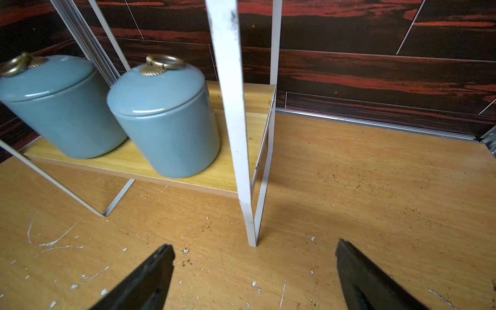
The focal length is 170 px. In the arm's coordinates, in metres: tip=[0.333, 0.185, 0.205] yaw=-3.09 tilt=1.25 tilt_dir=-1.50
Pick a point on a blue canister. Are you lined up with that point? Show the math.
Blue canister: at (157, 98)
Going straight down, the gripper lands at: (258, 303)
Gap right in the picture ≈ -0.065 m
Gap up in the picture ≈ 0.080 m
Picture right, in the arm's axes = (cos(yaw), sin(yaw)) = (cos(-3.09), sin(-3.09)) = (-0.999, -0.052)
Picture up, in the arm's axes = (-sin(yaw), cos(yaw)) = (0.052, -0.999)
Move = gap right × picture right + gap up × picture up = -0.065 × (-0.999, -0.052) + 0.080 × (0.052, -0.999) = (0.069, -0.077) m
New position = tip + move = (0.333, 0.185) + (0.069, -0.077) = (0.402, 0.108) m
Distance to move = √(0.069² + (-0.077)²) = 0.103 m
Lined up (within 0.02 m)? 0.103 ≥ 0.02, so no
